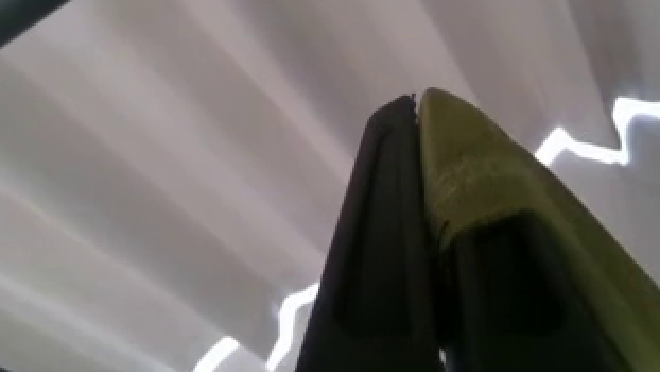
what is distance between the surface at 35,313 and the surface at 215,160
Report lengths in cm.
~45.3 cm
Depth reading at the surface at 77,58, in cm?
~95.4 cm
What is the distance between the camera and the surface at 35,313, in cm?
~128.3 cm
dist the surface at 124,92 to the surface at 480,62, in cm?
~58.6 cm
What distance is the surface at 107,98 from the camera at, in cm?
~101.5 cm
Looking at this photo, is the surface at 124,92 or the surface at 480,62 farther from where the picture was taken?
The surface at 480,62
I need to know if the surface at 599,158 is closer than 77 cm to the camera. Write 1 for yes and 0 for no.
0
